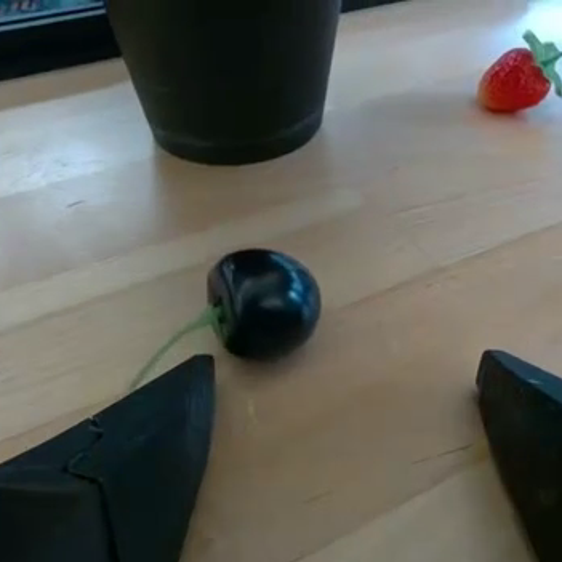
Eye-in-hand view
Considering only up and down in the image, which one takes the gripper away from the strawberry at x=516, y=80?
down
Answer down or up: on screen, which way is the strawberry at x=516, y=80 from the dark round berry at x=264, y=301?
up
Would a 20 centimetres advance of the gripper push its fingertips past the spot where they're even with the strawberry at x=516, y=80? Return a boolean.
true
Should the gripper translate right or left in the image frame to increase separation from the strawberry at x=516, y=80?
left
Pretend the robot grabs the strawberry at x=516, y=80 and brings it to the dark round berry at x=264, y=301. Does the gripper carry it left or right in the frame?
left
